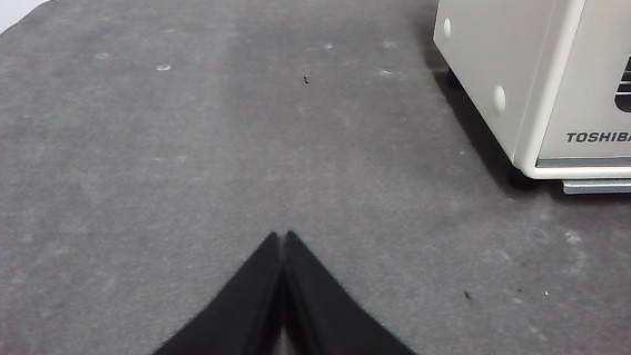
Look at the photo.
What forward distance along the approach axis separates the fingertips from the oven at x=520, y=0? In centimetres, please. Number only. 20.1
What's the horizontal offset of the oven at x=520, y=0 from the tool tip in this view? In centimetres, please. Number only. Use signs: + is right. 13.8
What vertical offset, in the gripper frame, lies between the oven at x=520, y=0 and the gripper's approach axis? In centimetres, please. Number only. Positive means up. 3.5
